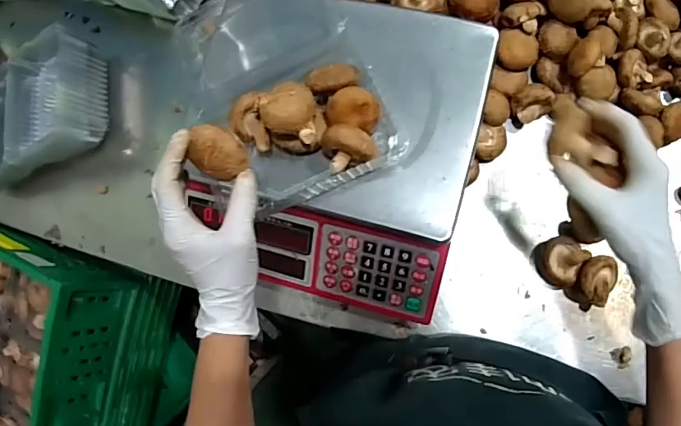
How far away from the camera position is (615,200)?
309mm

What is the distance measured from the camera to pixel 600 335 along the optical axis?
505 millimetres

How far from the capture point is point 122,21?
0.677 metres

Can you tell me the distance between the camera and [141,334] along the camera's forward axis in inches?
30.04

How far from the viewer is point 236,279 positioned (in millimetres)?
363

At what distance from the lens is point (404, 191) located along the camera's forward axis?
1.498ft

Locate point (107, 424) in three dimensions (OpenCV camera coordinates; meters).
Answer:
(-0.391, 0.342, 0.721)

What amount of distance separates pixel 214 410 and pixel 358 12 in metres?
0.402

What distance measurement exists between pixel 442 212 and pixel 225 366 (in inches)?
8.99

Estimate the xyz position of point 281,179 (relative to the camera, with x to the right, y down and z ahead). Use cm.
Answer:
(-5.5, -3.2, 47.4)

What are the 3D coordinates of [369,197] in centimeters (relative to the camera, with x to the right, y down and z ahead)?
(2.7, -1.4, 46.3)

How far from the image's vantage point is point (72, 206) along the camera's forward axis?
2.129 feet

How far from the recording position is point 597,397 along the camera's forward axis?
418 mm

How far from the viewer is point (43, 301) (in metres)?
0.631
